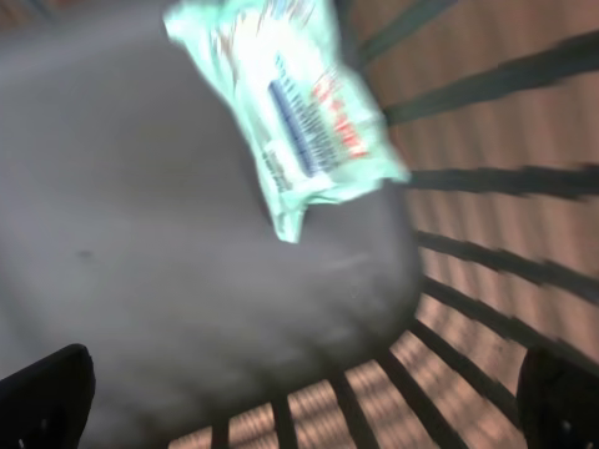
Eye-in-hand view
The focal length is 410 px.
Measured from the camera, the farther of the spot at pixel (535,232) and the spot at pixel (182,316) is the spot at pixel (182,316).
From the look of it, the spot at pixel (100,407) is 238 mm from the camera.
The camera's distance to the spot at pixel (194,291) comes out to 234 mm.
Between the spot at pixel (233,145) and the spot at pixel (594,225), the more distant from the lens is the spot at pixel (233,145).
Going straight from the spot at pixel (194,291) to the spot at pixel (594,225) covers 192 mm.
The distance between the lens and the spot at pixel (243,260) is 235 mm.
